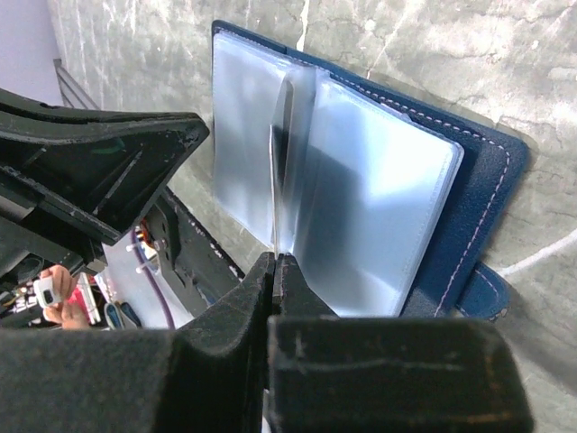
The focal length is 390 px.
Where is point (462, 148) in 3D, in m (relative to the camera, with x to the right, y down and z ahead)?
(0.049, -0.019, 0.109)

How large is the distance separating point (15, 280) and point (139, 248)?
0.258m

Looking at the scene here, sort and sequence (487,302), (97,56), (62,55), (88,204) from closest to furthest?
(487,302) < (88,204) < (97,56) < (62,55)

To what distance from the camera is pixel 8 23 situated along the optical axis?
1.670ft

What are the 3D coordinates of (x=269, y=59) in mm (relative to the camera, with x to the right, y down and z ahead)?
(-8, -65, 160)

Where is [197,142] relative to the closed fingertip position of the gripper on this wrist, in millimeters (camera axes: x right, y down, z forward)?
(-50, -61, 81)

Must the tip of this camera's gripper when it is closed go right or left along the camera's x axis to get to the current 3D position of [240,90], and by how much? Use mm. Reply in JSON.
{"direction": "left", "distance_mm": 19}

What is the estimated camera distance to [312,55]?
155 mm

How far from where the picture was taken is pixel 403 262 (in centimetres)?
13.3

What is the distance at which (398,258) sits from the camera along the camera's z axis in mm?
135

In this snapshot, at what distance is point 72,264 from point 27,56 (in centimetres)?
49.3

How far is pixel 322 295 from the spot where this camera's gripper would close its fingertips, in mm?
40

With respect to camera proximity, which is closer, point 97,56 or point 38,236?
point 38,236

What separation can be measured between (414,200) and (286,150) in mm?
64

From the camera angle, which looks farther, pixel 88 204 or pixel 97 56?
pixel 97 56

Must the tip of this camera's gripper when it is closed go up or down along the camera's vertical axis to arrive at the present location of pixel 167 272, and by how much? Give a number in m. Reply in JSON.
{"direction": "down", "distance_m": 0.040}

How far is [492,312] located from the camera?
12.1 cm

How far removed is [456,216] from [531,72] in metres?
0.044

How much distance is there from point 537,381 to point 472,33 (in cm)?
10.6

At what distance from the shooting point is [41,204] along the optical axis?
0.187 metres

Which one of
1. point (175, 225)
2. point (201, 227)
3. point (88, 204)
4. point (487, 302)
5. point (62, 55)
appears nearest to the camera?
point (487, 302)

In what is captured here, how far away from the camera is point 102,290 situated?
1004 mm

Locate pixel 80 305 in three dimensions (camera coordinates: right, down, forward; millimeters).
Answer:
(-653, 279, 1232)

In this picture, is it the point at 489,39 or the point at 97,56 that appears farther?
the point at 97,56

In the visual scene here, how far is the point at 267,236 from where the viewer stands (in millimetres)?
204

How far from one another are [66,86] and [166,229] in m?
0.360

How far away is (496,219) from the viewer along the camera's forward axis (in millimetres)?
112
